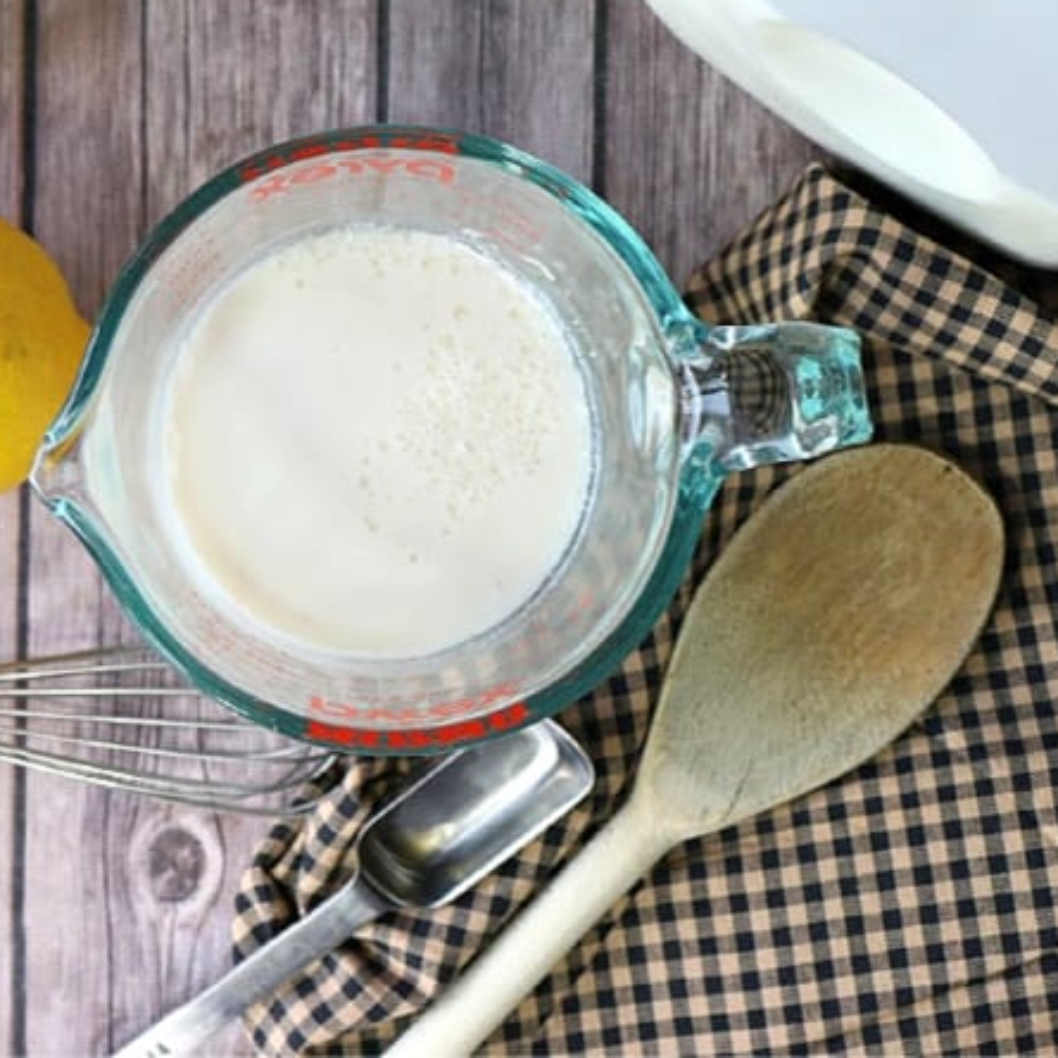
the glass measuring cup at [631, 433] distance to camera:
47.5cm
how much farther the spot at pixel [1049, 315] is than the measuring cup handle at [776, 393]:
8.6cm
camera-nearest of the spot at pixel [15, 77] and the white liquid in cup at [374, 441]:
The white liquid in cup at [374, 441]
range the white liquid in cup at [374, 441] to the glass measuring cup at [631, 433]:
4.4cm
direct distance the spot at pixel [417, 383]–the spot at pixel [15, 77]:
13.5cm
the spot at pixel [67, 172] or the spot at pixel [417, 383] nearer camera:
The spot at pixel [417, 383]
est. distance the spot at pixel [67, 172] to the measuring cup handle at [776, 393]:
17.4cm
